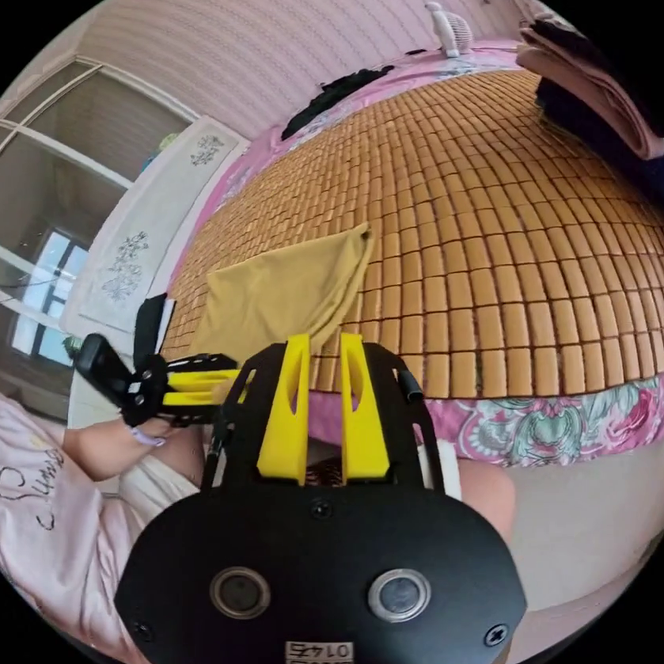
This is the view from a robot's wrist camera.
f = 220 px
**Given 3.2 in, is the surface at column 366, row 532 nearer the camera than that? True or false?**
True.

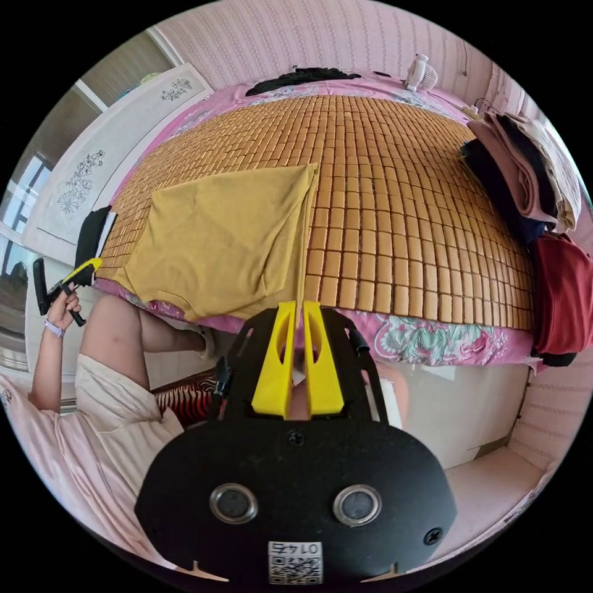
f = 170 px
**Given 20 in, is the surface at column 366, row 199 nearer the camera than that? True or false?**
True.

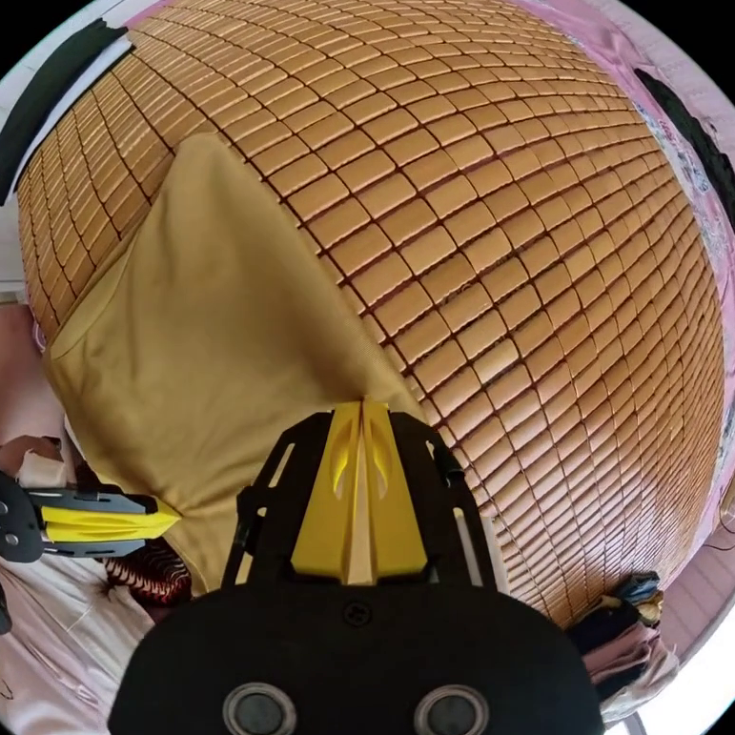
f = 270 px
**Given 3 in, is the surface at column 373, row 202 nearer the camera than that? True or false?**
False.

